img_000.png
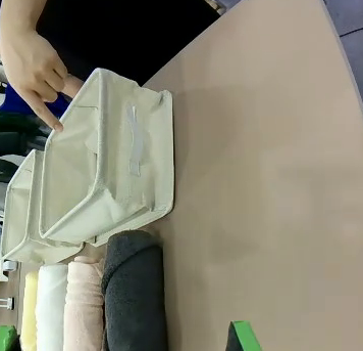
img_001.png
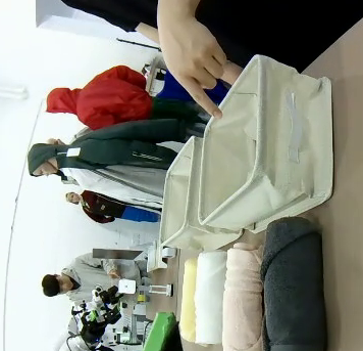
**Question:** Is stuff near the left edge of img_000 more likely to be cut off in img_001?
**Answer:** no

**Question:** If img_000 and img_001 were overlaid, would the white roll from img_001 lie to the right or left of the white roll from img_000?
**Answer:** right

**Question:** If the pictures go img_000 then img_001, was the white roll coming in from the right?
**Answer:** no

